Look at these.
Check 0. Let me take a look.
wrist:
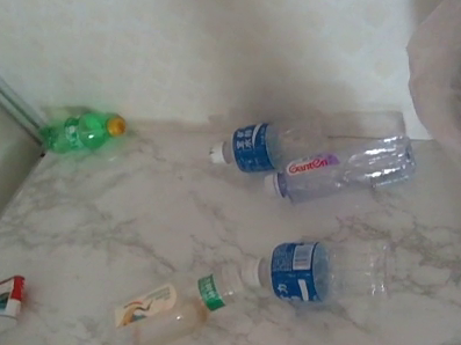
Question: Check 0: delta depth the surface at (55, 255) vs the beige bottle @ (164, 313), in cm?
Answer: 20.6

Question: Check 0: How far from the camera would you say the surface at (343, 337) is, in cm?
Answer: 45.9

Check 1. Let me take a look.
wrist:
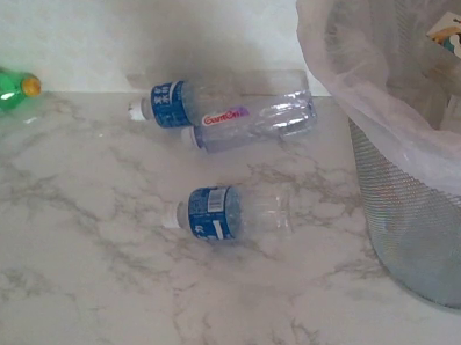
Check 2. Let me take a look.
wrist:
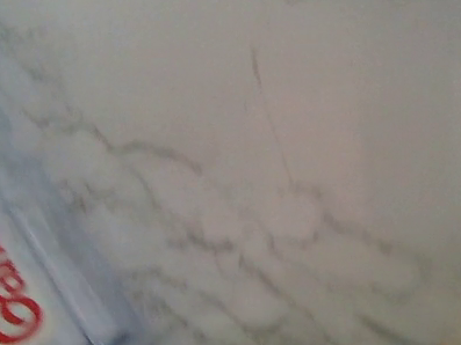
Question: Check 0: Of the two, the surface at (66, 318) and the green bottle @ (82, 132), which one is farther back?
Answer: green bottle @ (82, 132)

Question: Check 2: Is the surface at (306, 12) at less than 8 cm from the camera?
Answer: nope

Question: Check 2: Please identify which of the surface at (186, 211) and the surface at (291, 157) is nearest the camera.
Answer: surface at (291, 157)

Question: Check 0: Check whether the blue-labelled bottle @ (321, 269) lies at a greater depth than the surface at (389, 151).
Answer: nope

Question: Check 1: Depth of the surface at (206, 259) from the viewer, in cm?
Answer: 55.7

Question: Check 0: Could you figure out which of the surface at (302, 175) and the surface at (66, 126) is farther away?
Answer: surface at (66, 126)

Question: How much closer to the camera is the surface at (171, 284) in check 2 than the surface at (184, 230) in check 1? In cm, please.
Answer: 45.8

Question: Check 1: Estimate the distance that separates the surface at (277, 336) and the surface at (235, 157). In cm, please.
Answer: 25.8

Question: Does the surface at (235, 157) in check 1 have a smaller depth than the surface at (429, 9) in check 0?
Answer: nope

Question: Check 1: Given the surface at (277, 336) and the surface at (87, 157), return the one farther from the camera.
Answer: surface at (87, 157)

